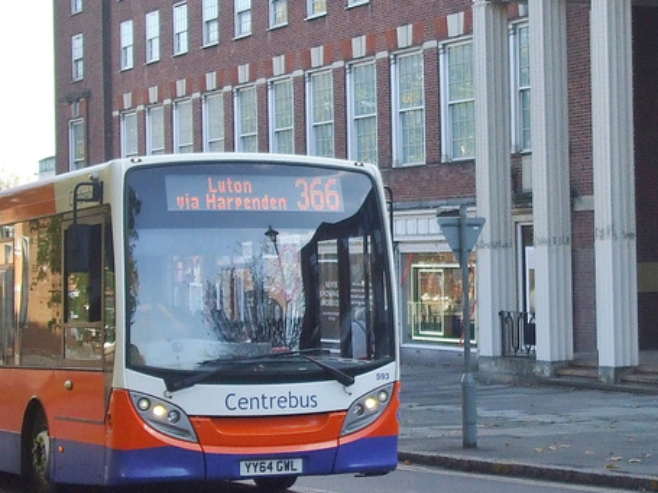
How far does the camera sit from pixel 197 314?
46.0 feet

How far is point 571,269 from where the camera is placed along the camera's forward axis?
33.7 metres

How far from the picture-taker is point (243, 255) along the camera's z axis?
560 inches

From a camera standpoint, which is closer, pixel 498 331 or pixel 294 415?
pixel 294 415

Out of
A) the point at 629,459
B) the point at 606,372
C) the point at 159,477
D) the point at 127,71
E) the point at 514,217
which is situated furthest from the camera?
the point at 127,71

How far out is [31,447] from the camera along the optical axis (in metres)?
16.2

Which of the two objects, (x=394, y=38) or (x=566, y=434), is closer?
(x=566, y=434)

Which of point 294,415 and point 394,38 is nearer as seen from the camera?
point 294,415

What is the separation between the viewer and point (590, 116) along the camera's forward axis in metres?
35.7

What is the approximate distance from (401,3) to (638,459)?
24271 millimetres

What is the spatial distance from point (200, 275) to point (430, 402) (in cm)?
1632

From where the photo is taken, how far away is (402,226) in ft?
139

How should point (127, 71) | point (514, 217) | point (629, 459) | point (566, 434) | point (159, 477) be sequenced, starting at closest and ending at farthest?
1. point (159, 477)
2. point (629, 459)
3. point (566, 434)
4. point (514, 217)
5. point (127, 71)

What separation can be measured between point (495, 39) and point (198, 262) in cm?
2021

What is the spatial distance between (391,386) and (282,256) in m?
1.46

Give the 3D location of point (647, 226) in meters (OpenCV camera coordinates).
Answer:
(6.63, -0.42, 36.37)

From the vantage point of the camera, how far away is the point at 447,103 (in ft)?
132

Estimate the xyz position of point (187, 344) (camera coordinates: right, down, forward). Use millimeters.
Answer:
(-1123, 777, 13918)

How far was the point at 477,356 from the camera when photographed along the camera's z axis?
35794 millimetres

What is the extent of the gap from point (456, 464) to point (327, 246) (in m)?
6.11

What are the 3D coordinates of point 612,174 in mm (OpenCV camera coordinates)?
(4887, -1246, 30039)

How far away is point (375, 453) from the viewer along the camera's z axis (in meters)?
14.5

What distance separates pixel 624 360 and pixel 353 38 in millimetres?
15926
